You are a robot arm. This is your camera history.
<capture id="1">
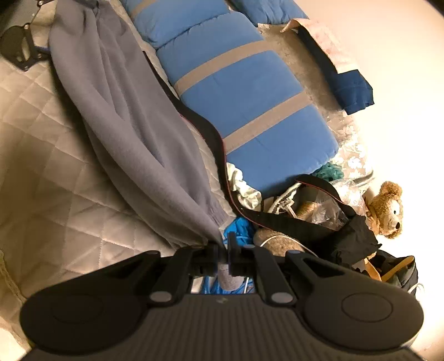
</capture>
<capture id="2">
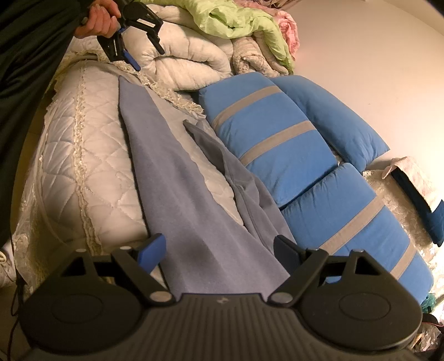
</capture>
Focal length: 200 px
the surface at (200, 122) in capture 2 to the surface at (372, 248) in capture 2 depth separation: 27.1 centimetres.
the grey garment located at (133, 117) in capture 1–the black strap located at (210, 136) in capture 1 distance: 23.3 centimetres.
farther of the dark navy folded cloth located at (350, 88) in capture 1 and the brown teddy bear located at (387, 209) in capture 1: The brown teddy bear.
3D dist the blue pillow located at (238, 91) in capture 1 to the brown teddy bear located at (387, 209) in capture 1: 67.5 centimetres.
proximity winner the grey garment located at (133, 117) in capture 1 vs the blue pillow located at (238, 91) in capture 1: The grey garment.
